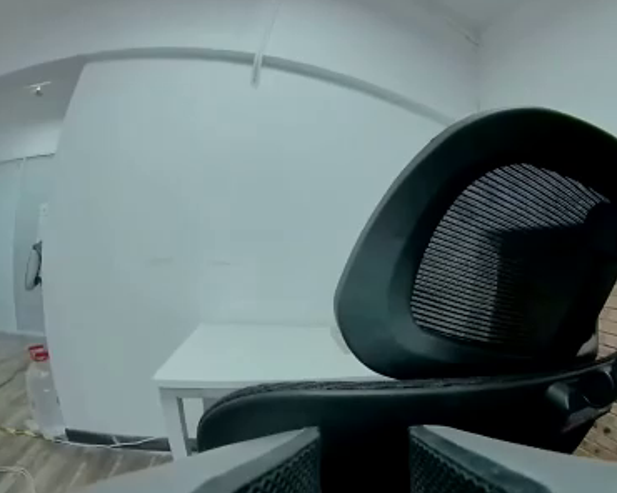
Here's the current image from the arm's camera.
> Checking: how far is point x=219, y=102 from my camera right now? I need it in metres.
1.288 metres from the camera.
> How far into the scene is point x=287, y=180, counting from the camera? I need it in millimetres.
Its depth is about 1326 millimetres.
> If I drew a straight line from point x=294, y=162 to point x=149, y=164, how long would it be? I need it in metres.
~0.719 metres
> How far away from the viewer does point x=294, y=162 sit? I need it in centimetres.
Around 133.7 centimetres.
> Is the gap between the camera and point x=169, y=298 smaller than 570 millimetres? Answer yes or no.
No.
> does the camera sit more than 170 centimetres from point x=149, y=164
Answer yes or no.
No.
